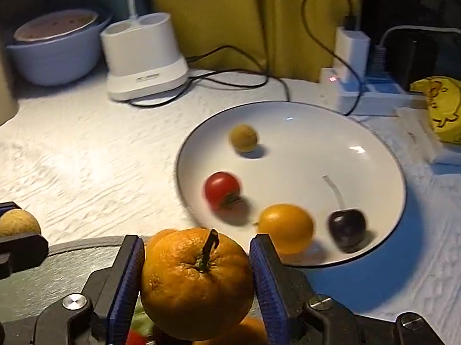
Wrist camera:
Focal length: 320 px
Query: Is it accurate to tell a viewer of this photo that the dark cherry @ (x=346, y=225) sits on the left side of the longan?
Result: No.
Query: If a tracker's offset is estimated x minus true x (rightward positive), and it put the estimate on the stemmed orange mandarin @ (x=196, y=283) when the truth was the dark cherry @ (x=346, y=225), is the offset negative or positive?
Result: Negative.
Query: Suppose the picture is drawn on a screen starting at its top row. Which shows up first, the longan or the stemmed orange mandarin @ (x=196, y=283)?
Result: The longan.
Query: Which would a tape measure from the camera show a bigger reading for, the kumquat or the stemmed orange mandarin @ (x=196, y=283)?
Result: The kumquat.
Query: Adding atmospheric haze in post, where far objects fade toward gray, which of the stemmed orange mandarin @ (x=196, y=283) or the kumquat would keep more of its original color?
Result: The stemmed orange mandarin.
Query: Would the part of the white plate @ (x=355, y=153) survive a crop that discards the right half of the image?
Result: No.
